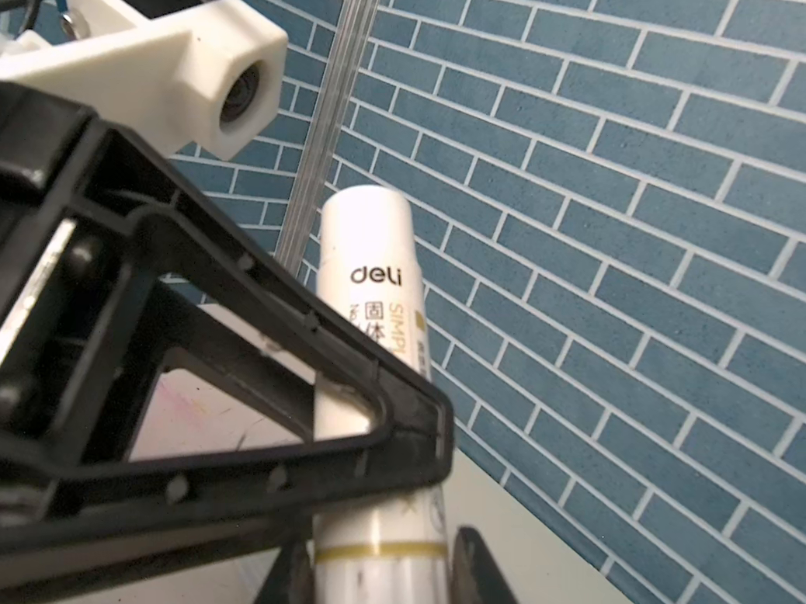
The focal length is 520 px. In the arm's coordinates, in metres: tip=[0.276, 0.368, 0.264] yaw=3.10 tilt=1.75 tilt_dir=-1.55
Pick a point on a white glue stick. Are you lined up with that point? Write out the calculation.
White glue stick: at (380, 544)
Going straight down, the gripper lands at: (369, 559)
Error right in the image: about 0.000 m
Error up in the image: about -0.004 m
Image right, in the arm's axes = (cos(yaw), sin(yaw)) = (cos(3.10), sin(3.10)) = (-0.999, 0.042)
Image up, in the arm's axes = (-sin(yaw), cos(yaw)) = (-0.042, -0.999)
Move = error right * image right + error up * image up = 0.000 * (-0.999, 0.042) + (-0.004) * (-0.042, -0.999) = (0.000, 0.004) m
Target = tip + move = (0.276, 0.368) + (0.000, 0.004) = (0.276, 0.372) m
Distance to move = sqrt(0.000^2 + 0.004^2) = 0.004 m
Lined up (within 0.02 m)? 0.004 < 0.02, so yes
